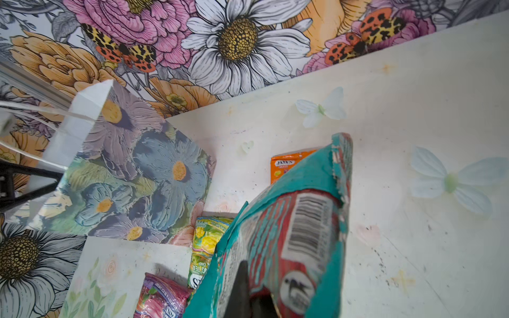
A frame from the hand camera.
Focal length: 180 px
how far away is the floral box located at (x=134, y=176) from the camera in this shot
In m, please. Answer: 0.272 m
